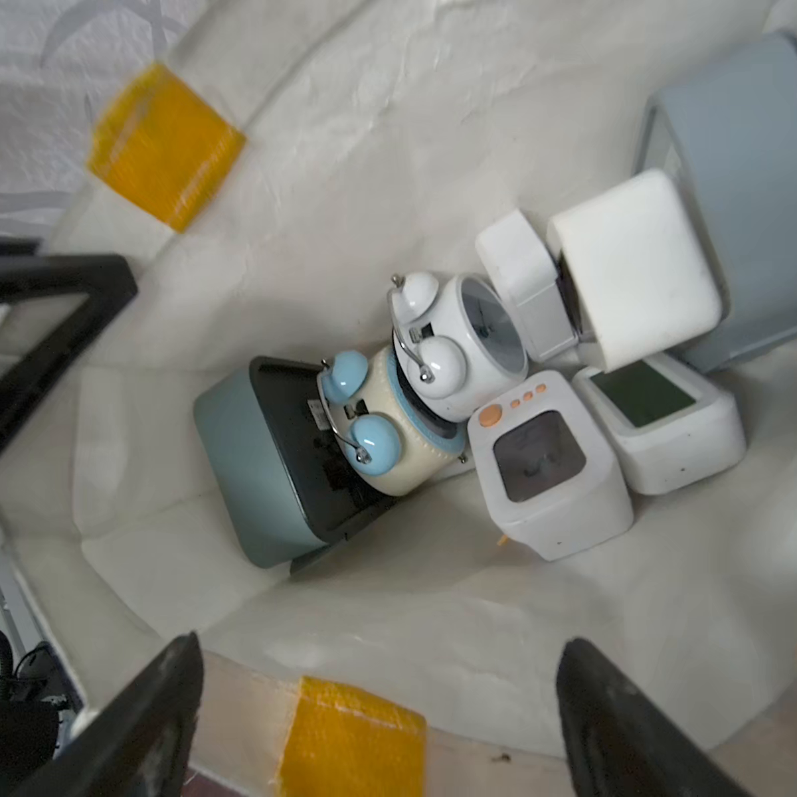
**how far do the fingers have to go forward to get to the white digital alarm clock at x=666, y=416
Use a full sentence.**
The approach-axis offset between the TCP and the white digital alarm clock at x=666, y=416 is 0.123 m.

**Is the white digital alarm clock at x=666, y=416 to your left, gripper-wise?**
No.

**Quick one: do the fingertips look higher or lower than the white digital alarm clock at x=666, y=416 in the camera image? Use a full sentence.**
The fingertips are lower in the camera image.

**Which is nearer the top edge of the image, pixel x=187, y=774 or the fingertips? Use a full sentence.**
The fingertips are closer to the top edge than pixel x=187, y=774.

